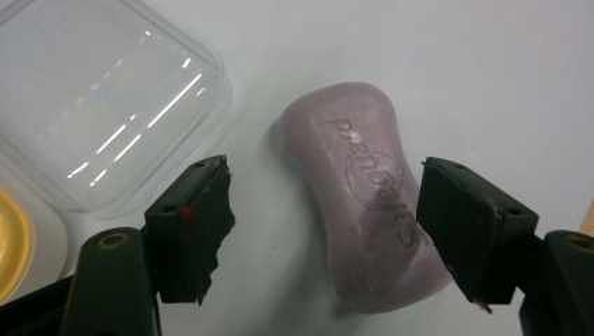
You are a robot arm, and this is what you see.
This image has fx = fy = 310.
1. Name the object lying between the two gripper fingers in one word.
Soap
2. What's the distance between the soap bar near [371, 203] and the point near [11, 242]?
About 124 mm.
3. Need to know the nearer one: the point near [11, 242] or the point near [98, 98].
The point near [11, 242].
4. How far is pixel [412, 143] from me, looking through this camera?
About 151 mm.
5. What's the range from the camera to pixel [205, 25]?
About 167 mm.
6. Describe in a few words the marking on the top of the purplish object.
Embossed brand lettering
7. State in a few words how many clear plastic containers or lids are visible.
Just one
